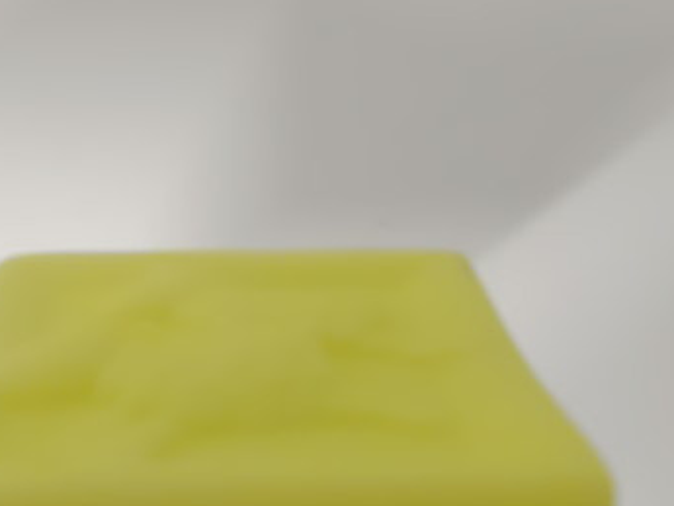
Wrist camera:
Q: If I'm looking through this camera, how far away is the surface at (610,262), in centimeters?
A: 21.1
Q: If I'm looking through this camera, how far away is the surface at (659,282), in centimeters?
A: 21.3
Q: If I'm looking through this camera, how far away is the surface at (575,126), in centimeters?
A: 20.2
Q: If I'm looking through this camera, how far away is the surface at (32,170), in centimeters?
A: 19.5
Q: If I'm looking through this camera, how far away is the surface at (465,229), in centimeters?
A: 20.6
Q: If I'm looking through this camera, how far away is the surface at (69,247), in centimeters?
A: 20.0
